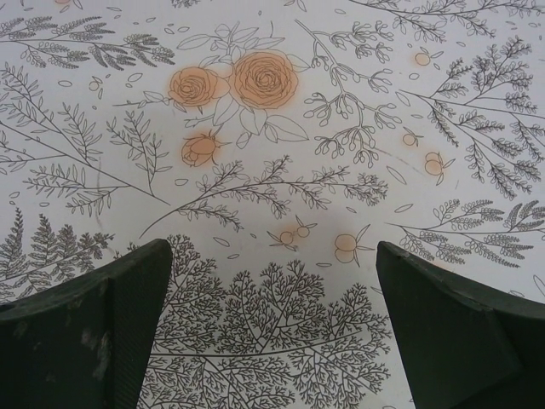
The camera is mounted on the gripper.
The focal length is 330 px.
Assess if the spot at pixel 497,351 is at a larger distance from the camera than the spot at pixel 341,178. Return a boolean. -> false
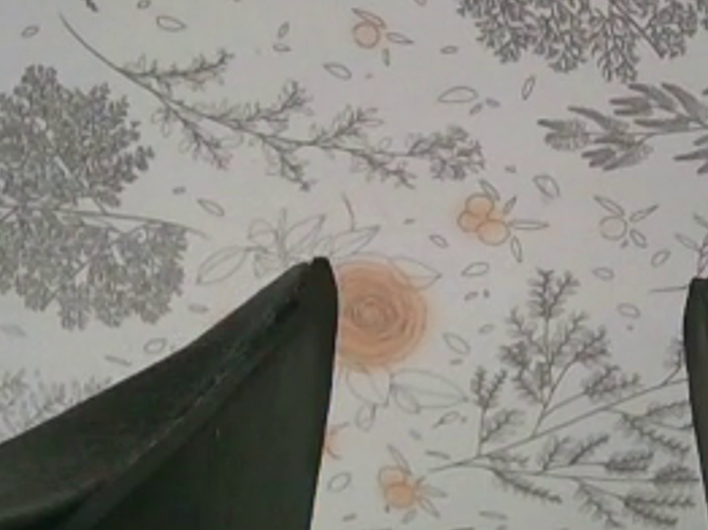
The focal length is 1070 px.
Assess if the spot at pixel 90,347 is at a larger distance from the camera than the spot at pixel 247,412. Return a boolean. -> true
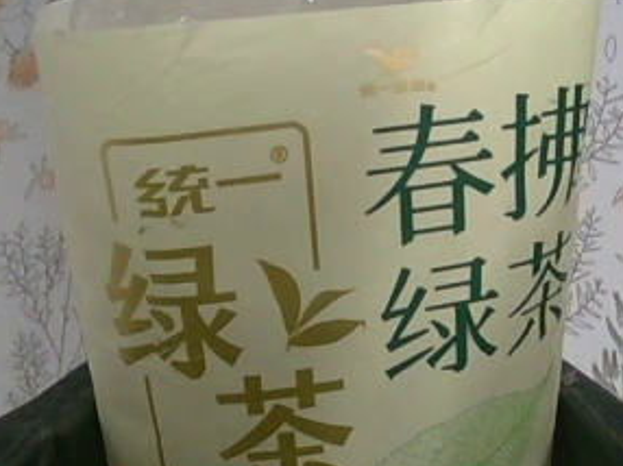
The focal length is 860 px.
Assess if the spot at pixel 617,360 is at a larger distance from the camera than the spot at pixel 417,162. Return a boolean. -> true
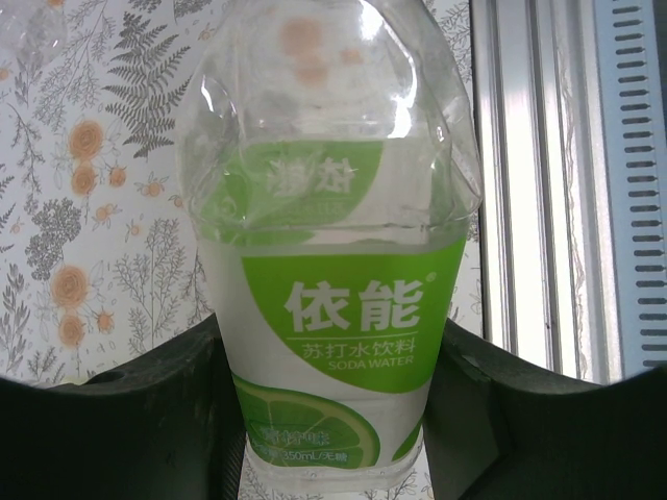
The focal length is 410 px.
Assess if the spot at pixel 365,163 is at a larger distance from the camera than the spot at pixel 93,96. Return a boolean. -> false
